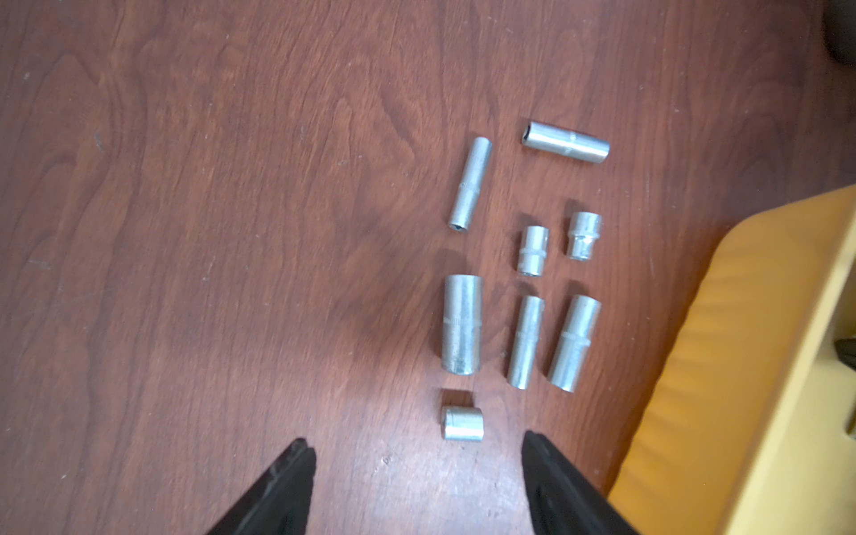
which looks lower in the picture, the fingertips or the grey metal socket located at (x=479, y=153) The fingertips.
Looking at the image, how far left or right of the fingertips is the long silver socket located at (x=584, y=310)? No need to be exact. 0.09 metres right.
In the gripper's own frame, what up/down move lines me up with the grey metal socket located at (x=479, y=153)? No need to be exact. 0.07 metres up.
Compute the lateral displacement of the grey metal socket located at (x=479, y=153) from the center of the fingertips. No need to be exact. 0.03 metres right.
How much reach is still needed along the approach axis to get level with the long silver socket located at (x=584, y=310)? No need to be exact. 0.07 metres.
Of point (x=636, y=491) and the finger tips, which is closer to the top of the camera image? The finger tips.
